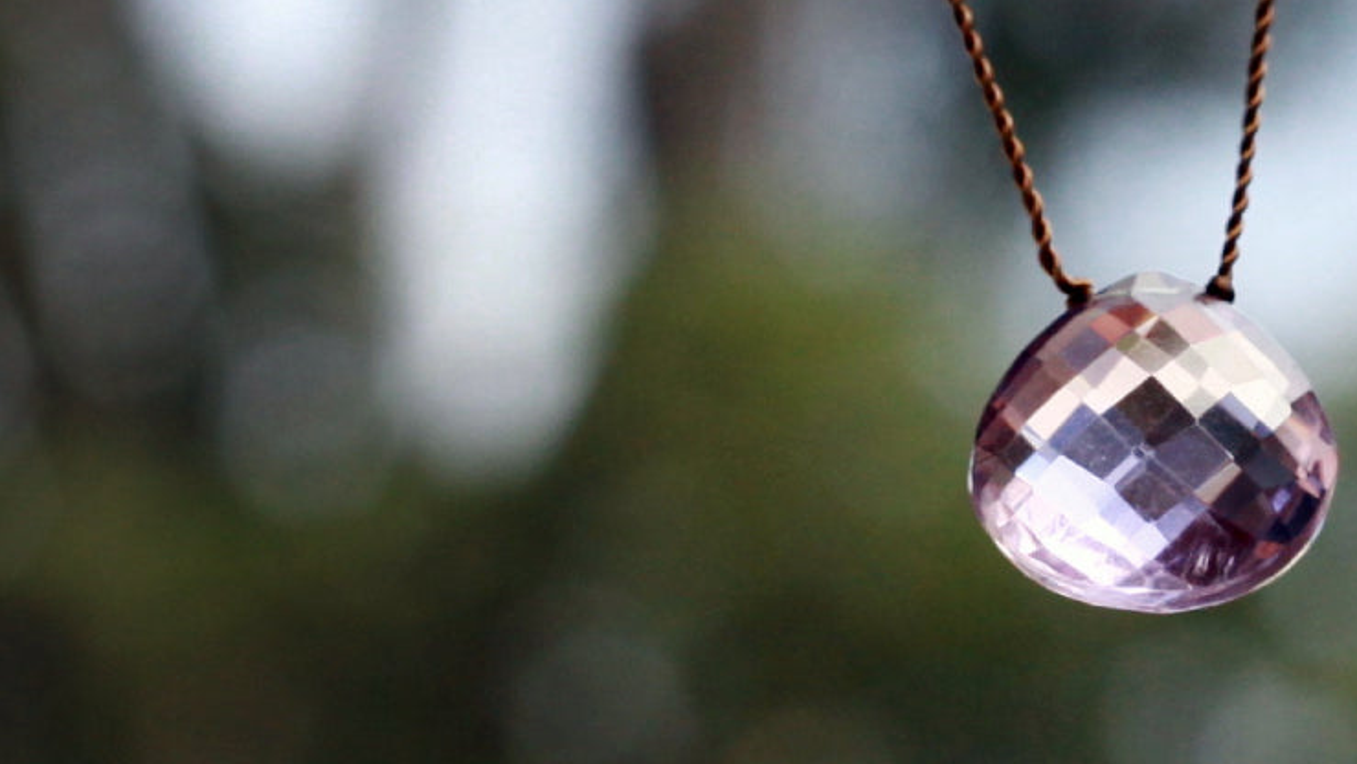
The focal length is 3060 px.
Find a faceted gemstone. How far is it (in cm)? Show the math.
Location: (1154, 452)
Opposite edges: (974, 461), (1334, 449)
Apparent span = √((1334 - 974)² + (461 - 449)²) = 360 px
Actual span ≈ 1.3 cm
Depth = focal length × actual span / apparent span = 3060 × 1.3 / 360 = 11.1 cm
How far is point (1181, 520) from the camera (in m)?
0.109
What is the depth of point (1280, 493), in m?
0.111
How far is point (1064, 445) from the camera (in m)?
0.110
